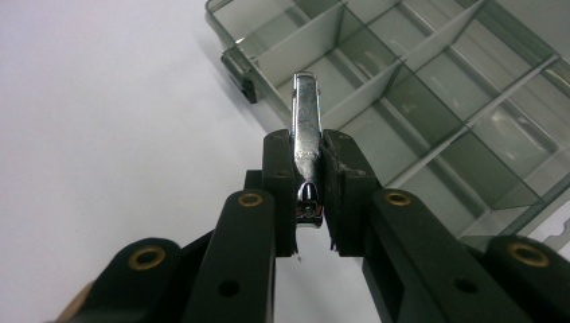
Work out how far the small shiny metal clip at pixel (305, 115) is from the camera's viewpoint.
0.116 meters
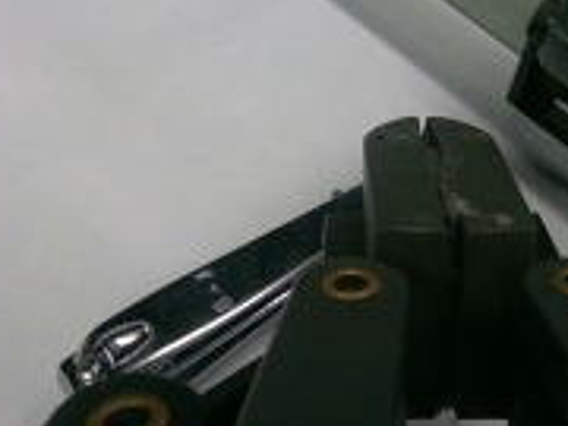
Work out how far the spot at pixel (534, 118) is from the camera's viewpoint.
0.107 meters
